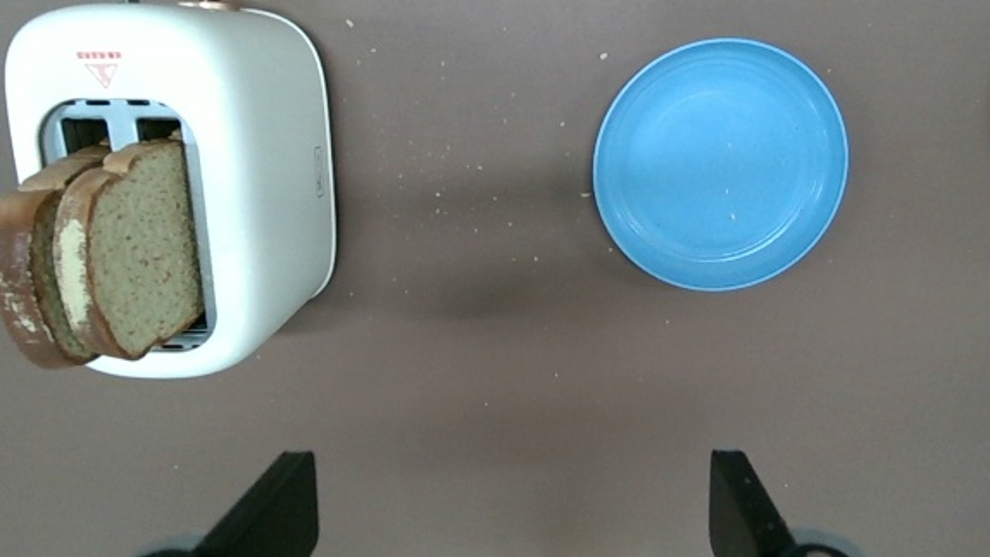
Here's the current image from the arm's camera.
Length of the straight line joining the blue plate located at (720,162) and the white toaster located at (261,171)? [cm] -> 33.7 centimetres.
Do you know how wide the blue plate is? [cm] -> 20.2 centimetres.
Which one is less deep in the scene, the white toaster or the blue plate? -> The white toaster.
